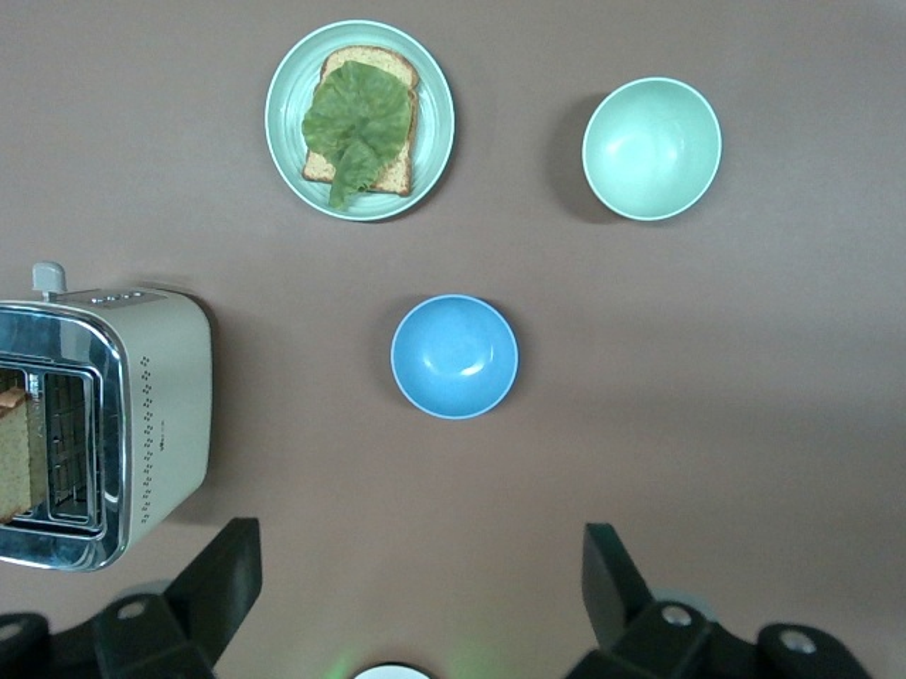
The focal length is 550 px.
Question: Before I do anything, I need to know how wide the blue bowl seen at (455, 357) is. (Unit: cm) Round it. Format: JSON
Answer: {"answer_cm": 14}

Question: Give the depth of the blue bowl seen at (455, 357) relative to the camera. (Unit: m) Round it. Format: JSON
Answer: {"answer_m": 0.63}

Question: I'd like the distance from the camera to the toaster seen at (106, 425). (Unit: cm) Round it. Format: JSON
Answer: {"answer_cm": 48}

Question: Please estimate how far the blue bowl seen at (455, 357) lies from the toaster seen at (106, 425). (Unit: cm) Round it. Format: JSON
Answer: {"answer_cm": 35}

